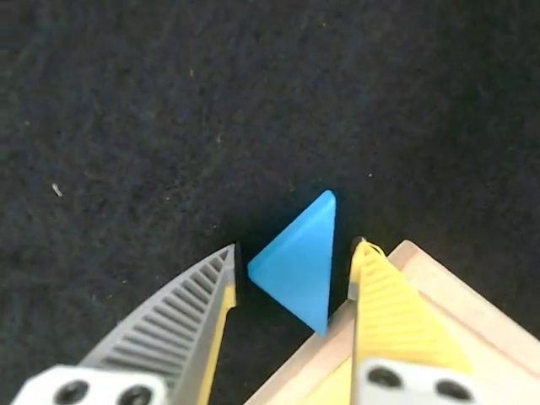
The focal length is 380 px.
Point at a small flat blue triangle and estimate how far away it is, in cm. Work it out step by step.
Position in the image: (297, 268)
Edge pixels: (253, 257), (332, 263)
Span in pixels = √((332 - 253)² + (263 - 257)²) = 79 px
Actual span ≈ 2.3 cm
Depth = focal length × actual span / span in pixels = 380 × 2.3 / 79 = 11.1 cm
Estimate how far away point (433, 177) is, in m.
0.11
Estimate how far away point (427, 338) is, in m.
0.09
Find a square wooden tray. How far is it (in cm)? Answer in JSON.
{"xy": [439, 291], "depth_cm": 12.0}
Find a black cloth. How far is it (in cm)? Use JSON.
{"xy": [126, 101], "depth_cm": 9.4}
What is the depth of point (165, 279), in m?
0.11
